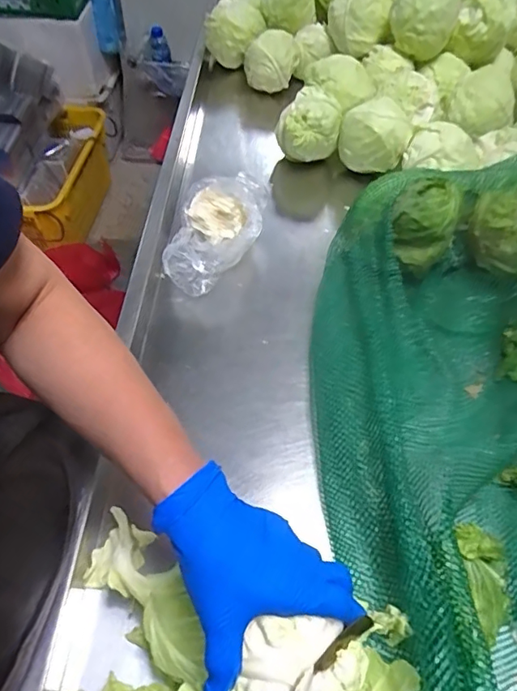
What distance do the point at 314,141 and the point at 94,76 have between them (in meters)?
1.316

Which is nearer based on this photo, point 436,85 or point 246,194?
point 246,194

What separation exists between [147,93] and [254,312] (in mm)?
1486

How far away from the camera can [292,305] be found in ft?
2.279

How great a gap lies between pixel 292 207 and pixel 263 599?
660 mm

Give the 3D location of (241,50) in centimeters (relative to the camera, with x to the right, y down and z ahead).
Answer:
(-3.3, -56.0, 97.8)

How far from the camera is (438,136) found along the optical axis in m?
0.765

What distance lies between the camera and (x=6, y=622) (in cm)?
34.0

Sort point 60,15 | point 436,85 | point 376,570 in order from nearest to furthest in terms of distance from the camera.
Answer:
point 376,570 → point 436,85 → point 60,15

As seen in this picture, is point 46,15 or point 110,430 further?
point 46,15

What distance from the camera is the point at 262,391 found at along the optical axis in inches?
23.60

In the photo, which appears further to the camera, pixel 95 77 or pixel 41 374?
pixel 95 77

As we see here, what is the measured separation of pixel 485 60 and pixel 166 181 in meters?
0.620

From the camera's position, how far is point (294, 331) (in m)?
0.658

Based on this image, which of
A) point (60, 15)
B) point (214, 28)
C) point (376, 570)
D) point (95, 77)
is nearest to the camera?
point (376, 570)

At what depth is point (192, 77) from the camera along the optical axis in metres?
0.989

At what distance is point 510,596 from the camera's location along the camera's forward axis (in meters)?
0.476

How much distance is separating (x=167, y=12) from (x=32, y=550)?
172.1 cm

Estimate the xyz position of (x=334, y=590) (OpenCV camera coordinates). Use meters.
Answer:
(0.053, 0.171, 0.360)

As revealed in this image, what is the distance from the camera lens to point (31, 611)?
1.183 ft

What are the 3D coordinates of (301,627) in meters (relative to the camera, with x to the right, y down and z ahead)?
(0.029, 0.194, 0.354)

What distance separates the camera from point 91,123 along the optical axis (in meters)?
1.807

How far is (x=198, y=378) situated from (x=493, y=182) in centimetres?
45.8
